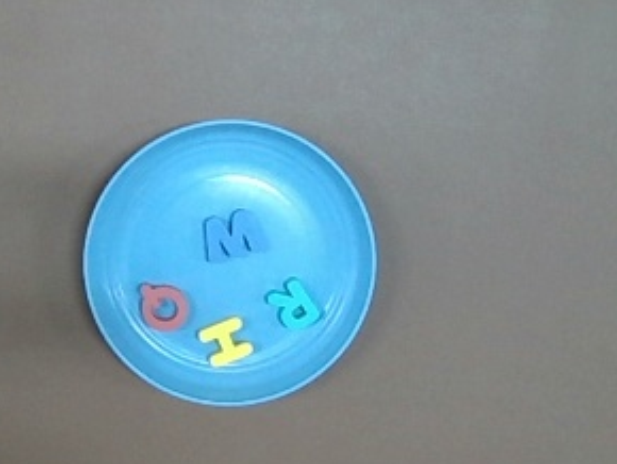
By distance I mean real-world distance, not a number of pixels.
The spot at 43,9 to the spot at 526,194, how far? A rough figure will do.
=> 35 cm
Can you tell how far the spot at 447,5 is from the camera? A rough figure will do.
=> 57 cm
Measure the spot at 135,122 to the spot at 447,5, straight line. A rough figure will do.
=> 22 cm
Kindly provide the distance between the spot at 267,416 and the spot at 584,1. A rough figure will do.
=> 36 cm
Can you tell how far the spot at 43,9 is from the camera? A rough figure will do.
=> 53 cm
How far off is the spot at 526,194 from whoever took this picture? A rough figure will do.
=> 60 cm
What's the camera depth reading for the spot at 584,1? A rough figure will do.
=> 58 cm
